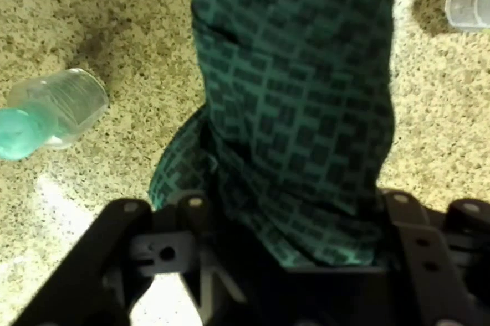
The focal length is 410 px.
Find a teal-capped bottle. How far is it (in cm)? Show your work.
Location: (56, 103)
Endpoints: (36, 79), (54, 148)
Span in pixels = √((54 - 36)² + (148 - 79)²) = 71 px
Physical span ≈ 3.8 cm
Distance = focal length × physical span / span in pixels = 410 × 3.8 / 71 = 21.9 cm
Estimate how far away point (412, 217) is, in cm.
11.6
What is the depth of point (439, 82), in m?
0.287
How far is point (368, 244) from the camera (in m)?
0.123
